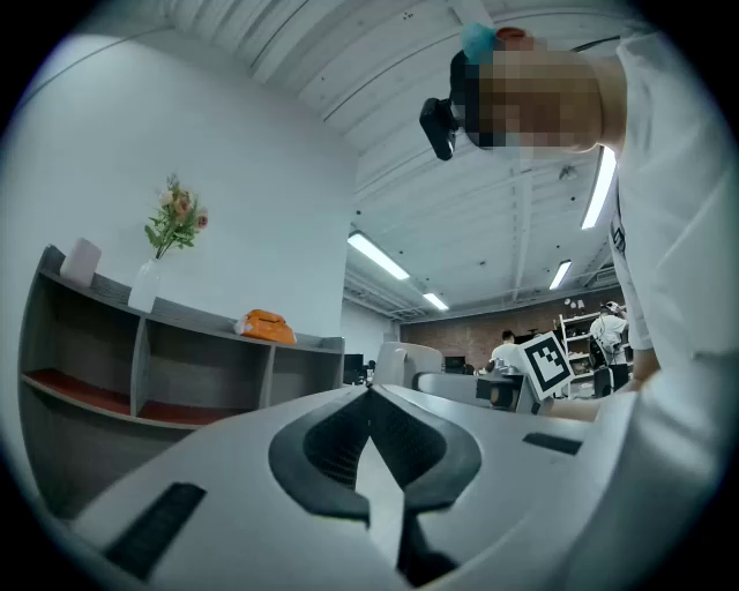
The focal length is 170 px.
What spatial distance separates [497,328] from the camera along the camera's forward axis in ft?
13.74

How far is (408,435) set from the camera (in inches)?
2.75

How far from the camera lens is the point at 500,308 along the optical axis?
4.15 m

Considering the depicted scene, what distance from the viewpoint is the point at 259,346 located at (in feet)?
1.50

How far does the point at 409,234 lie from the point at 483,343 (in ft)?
12.80

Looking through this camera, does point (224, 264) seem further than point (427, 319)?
No

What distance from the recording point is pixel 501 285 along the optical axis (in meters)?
3.54

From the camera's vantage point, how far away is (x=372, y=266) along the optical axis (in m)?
3.08

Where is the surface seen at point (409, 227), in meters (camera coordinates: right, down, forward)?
(0.521, -0.922, 2.183)

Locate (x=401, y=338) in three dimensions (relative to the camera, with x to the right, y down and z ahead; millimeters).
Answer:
(1011, 1334, 5485)

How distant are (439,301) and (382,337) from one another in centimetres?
194.4

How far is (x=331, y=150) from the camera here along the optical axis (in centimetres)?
98.2

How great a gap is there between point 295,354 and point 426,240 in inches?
92.76

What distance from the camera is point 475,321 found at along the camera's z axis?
4.53 meters

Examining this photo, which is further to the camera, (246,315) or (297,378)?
(297,378)

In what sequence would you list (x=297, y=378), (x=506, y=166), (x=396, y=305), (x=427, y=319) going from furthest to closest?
1. (x=427, y=319)
2. (x=396, y=305)
3. (x=506, y=166)
4. (x=297, y=378)

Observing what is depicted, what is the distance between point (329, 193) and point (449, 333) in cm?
494.3

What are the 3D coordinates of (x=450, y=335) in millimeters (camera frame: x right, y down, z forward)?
(2362, 1105, 4758)

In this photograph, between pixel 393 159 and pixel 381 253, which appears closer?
pixel 393 159

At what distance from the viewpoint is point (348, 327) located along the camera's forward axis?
4103 mm

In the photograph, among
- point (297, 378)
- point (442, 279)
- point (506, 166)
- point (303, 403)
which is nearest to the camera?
point (303, 403)

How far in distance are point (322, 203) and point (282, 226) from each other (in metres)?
0.31

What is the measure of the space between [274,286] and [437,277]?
10.942ft
